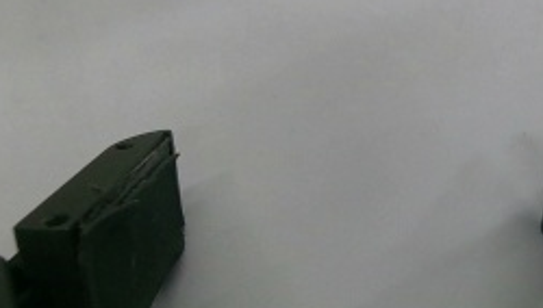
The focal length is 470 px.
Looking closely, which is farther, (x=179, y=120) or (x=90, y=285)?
(x=179, y=120)

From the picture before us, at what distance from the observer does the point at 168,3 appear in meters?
0.141

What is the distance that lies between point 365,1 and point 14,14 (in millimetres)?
100

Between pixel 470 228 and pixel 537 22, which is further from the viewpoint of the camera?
pixel 537 22

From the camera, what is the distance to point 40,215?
6.7cm

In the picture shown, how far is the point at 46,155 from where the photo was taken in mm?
121

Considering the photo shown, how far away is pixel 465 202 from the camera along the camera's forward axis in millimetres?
104

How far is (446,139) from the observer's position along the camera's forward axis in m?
0.112

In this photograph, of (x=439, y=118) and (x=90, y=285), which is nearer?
(x=90, y=285)

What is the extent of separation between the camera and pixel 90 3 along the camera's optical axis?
14.4 centimetres

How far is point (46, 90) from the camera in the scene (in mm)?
131

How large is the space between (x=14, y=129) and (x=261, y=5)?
0.236 ft

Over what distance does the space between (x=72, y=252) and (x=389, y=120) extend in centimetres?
7.9

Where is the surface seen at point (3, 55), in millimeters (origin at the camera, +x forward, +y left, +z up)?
(138, 71, 26)

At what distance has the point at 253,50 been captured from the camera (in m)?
0.130

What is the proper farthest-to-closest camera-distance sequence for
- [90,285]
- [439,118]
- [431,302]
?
[439,118] → [431,302] → [90,285]

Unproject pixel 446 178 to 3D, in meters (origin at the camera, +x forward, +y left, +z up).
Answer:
(0.107, -0.041, -0.006)

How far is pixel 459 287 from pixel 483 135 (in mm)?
39

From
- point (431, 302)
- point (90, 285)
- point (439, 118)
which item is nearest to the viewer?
point (90, 285)

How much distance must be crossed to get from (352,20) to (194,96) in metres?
0.049

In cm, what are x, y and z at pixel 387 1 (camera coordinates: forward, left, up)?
(13.5, -3.4, 4.4)

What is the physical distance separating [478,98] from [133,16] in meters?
0.098

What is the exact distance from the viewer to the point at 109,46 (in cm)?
13.6
